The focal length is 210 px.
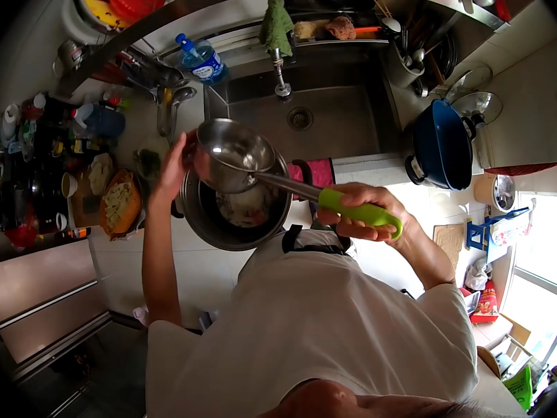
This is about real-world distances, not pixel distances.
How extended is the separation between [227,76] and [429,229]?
1.648 m

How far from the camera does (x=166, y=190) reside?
0.339 m

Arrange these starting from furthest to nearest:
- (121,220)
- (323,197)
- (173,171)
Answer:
(121,220) > (173,171) > (323,197)

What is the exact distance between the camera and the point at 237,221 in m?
0.673

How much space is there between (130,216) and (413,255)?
0.819 meters

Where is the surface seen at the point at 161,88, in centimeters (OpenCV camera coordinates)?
(-44.0, -44.1, 61.2)

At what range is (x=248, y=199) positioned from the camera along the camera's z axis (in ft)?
1.969

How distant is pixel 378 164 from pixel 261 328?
586 mm

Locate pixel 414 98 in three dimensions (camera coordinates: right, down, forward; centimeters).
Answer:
(49.4, -40.3, 58.8)

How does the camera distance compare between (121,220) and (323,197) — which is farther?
(121,220)

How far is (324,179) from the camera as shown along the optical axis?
64.7 cm

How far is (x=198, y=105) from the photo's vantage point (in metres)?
0.686

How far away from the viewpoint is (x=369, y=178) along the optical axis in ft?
2.097

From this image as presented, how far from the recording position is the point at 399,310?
24.1 centimetres

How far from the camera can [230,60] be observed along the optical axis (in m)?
0.629

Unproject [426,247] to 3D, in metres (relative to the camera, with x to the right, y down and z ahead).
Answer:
(0.235, 0.063, 0.279)

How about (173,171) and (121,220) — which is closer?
(173,171)

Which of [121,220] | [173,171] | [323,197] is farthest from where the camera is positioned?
[121,220]

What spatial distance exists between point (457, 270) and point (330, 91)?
175.5cm

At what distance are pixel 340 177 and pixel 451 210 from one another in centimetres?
169.7

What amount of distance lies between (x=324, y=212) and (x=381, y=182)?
0.464 metres

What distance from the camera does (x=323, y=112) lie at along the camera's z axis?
1.024m
